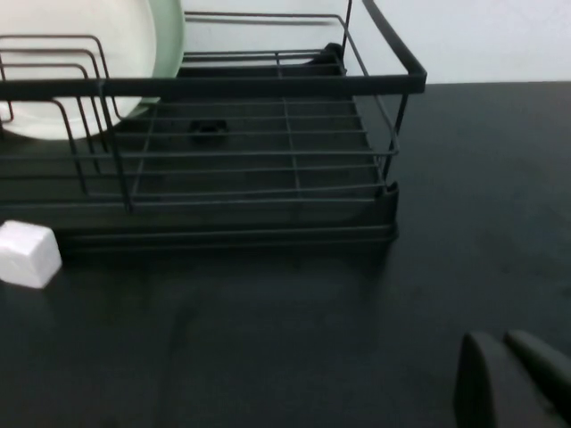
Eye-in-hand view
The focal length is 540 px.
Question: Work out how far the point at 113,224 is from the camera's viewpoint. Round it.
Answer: 42 cm

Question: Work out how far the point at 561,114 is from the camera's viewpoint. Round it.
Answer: 66 cm

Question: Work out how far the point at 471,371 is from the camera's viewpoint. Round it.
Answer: 11 cm

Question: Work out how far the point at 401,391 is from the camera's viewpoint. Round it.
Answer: 33 cm

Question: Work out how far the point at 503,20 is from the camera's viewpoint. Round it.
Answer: 72 cm

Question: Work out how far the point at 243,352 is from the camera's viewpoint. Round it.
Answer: 35 cm

